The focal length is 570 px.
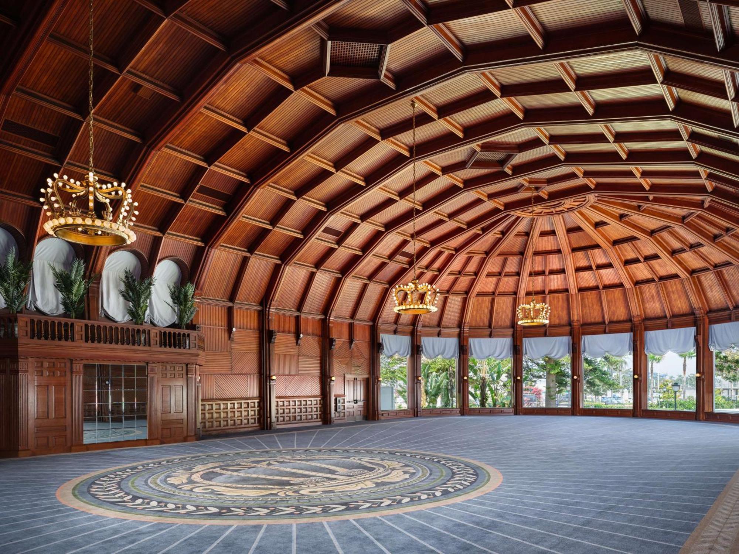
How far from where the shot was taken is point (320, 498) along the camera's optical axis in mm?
10023

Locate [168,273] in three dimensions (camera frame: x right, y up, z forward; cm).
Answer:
(-714, 11, 2039)

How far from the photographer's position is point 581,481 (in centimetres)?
1166

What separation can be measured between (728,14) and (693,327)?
2122 centimetres

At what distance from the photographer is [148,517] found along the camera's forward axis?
8773mm

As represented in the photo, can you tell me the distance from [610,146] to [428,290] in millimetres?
7528

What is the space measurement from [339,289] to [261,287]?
4.14m

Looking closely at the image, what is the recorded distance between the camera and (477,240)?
1099 inches

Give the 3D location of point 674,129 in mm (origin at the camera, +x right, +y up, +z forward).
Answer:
(8812, 4254, 16562)

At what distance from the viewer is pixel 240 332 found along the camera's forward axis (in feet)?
74.8

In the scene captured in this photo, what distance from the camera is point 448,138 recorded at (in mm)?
18500

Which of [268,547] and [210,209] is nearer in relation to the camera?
[268,547]

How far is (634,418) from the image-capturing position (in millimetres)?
28406

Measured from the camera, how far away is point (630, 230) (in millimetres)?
26016

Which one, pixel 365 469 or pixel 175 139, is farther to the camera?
pixel 175 139

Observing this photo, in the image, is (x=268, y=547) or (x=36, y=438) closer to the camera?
(x=268, y=547)

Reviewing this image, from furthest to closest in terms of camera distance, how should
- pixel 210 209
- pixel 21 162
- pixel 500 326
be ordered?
pixel 500 326 > pixel 210 209 > pixel 21 162

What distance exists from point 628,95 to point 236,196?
1239 centimetres

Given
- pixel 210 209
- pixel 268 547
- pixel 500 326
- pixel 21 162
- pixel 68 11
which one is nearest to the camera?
pixel 268 547

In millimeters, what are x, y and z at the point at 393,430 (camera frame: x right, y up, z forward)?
(949, -6021, 22484)

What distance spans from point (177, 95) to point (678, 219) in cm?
2019

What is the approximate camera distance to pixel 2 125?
13.9m

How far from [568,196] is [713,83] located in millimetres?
10986
